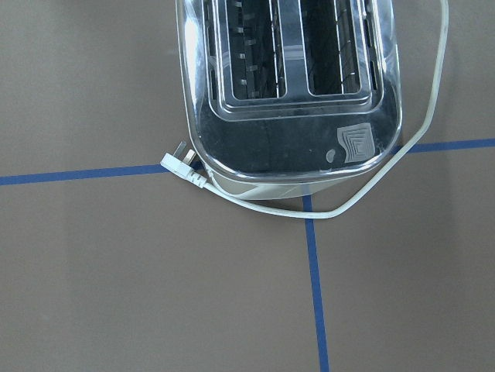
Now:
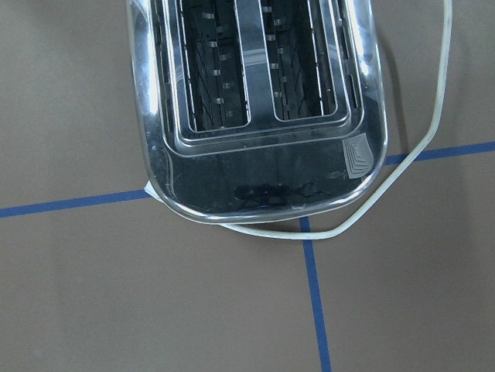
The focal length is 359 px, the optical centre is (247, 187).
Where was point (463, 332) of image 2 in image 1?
[444, 307]
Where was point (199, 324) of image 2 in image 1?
[205, 293]
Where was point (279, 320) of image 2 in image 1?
[281, 291]
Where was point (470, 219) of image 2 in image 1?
[454, 207]
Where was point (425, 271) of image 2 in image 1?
[413, 252]
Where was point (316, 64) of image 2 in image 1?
[339, 52]
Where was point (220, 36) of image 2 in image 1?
[246, 23]
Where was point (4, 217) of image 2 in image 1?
[18, 184]
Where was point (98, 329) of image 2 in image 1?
[108, 295]
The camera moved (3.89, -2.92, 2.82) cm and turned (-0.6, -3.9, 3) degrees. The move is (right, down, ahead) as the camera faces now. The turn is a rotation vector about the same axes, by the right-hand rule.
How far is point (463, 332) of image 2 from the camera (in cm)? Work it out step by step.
Match in image 1: (444, 307)
Lens distortion: small
Corrected for the turn = (444, 307) rotated by (0.6, 3.9, -3) degrees = (483, 296)
Disparity in y = 296 - 332 = -36 px
Pixels from centre = 296 - 187 = 109 px
Depth = (focal length * move down - pixels from centre * move ahead) / disparity = (359 * (-2.92) - 109 * 2.82) / (-36) = (-1048.28 - 307.38) / (-36) = -1355.66 / (-36) = 37.7 cm
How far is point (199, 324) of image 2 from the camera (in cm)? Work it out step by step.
Match in image 1: (205, 293)
Lens distortion: small
Corrected for the turn = (205, 293) rotated by (0.6, 3.9, -3) degrees = (235, 290)
Disparity in x = 235 - 199 = 36 px
Pixels from centre = 235 - 247 = -12 px
Depth = (focal length * move right - pixels from centre * move ahead) / disparity = (359 * 3.89 - (-12) * 2.82) / 36 = (1396.51 - (-33.84)) / 36 = 1430.35 / 36 = 39.7 cm
